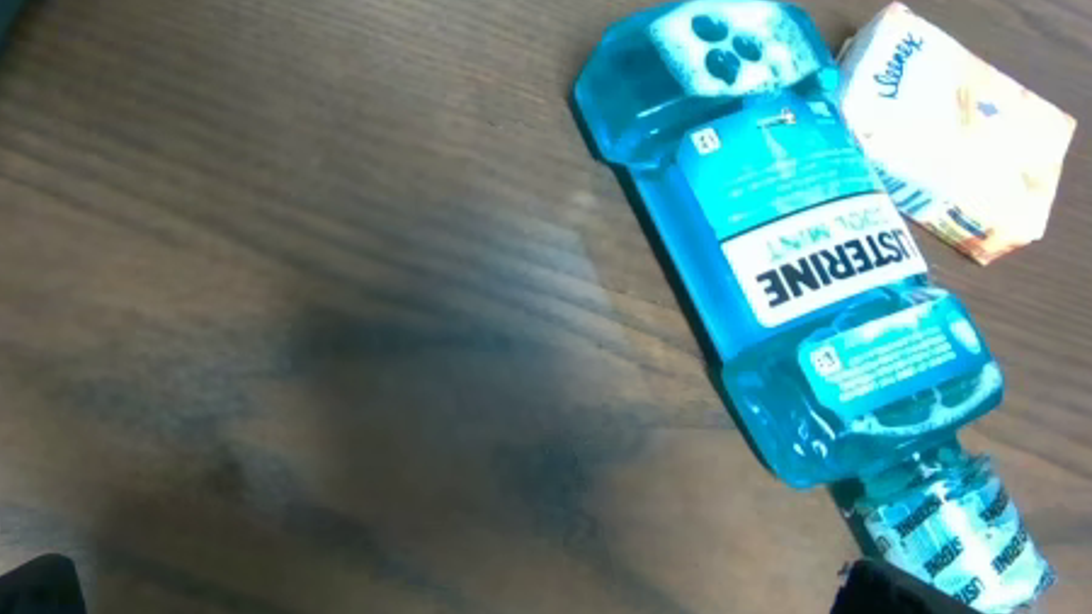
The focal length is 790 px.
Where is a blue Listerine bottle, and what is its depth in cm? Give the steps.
Location: (860, 367)
Endpoints: (720, 380), (925, 269)
Size in pixels = √((925 - 720)² + (380 - 269)²) = 233 px
Physical size ≈ 5.8 cm
Distance from the camera = focal length × physical size / size in pixels = 790 × 5.8 / 233 = 19.7 cm
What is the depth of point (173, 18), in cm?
22.3
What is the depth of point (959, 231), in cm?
24.4
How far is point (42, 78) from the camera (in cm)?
20.7
